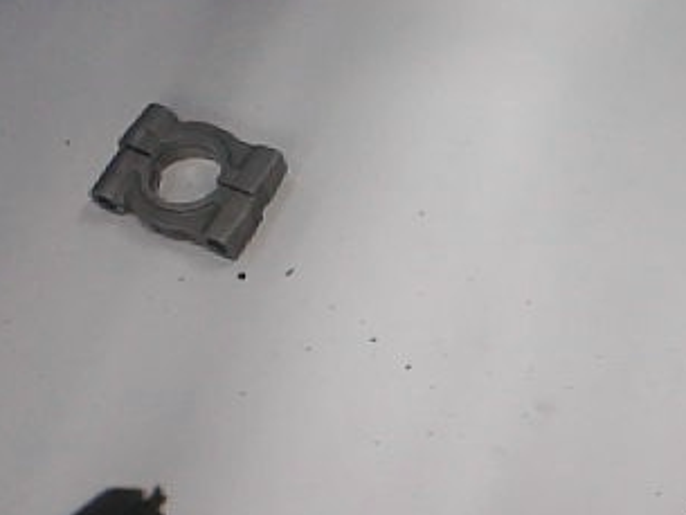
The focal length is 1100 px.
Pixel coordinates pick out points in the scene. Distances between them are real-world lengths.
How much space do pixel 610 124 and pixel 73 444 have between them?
0.652ft

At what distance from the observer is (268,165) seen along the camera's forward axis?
36.0cm

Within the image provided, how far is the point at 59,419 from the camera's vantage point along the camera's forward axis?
33.5 cm

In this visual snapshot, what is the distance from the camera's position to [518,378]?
32.3 cm

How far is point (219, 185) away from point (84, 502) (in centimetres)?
10.6

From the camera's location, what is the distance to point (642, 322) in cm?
32.7

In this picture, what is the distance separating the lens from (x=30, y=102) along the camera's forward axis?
0.400 metres

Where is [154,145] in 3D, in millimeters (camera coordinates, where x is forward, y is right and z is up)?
(370, -61, 36)

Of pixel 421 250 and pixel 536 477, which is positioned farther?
pixel 421 250

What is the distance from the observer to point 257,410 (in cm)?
32.9

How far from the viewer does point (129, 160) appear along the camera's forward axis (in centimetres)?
36.8

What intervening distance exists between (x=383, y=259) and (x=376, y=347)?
31 millimetres

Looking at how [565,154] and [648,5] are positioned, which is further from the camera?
[648,5]

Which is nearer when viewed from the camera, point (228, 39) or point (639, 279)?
point (639, 279)

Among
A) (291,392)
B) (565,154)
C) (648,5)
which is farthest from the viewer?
(648,5)

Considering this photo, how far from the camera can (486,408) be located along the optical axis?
0.320 metres

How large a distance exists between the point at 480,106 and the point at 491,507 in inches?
5.59

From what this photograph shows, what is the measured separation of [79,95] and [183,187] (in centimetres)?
5.8

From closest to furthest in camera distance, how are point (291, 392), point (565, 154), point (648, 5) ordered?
point (291, 392), point (565, 154), point (648, 5)

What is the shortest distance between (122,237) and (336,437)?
10.1cm

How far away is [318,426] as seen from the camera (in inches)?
12.75

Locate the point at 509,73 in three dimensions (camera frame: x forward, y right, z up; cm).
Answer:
(38.4, 5.8, 6.4)

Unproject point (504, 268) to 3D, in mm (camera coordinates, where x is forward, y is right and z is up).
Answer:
(343, 51, -3)
